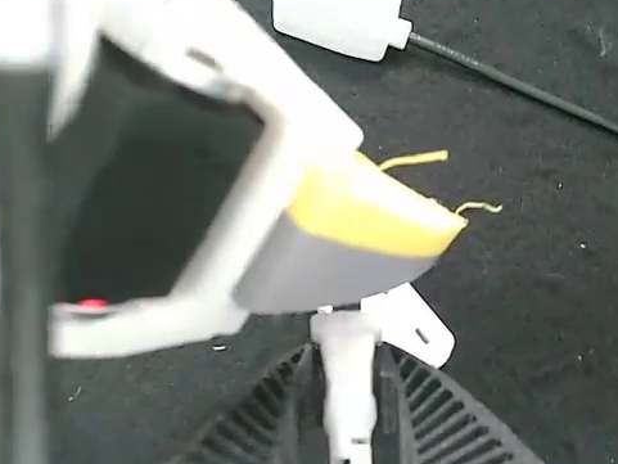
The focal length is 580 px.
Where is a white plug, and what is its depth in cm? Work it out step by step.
Position in the image: (350, 18)
Endpoints: (274, 21), (409, 21)
Apparent span = 409 - 274 = 135 px
True span: about 5.8 cm
Distance from the camera = focal length * true span / apparent span = 580 * 5.8 / 135 = 24.9 cm
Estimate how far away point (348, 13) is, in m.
0.242
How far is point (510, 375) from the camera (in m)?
0.215
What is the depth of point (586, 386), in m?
0.217
